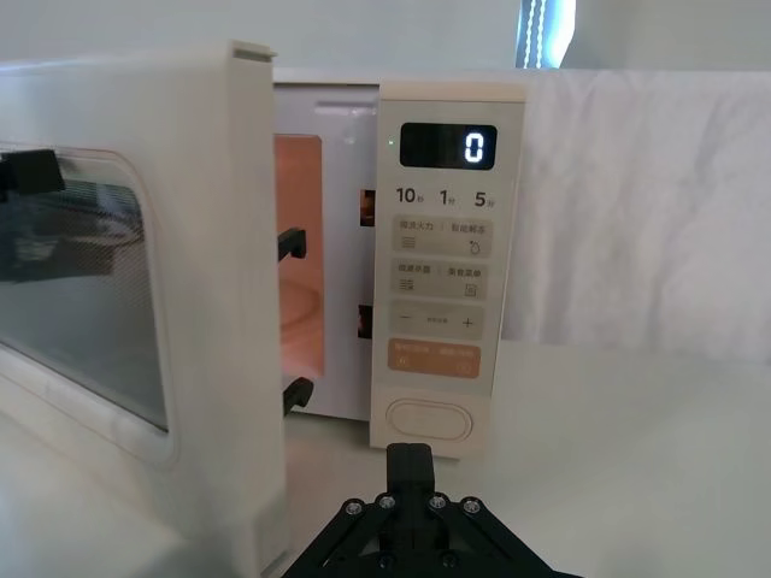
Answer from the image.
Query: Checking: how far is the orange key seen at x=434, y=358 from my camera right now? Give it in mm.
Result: The depth is 303 mm.
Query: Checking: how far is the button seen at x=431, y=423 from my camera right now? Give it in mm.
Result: The depth is 319 mm.
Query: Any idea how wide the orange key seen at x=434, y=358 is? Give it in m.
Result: It's about 0.021 m across.
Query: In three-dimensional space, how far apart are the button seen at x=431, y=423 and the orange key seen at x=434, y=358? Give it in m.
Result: The distance is about 0.049 m.
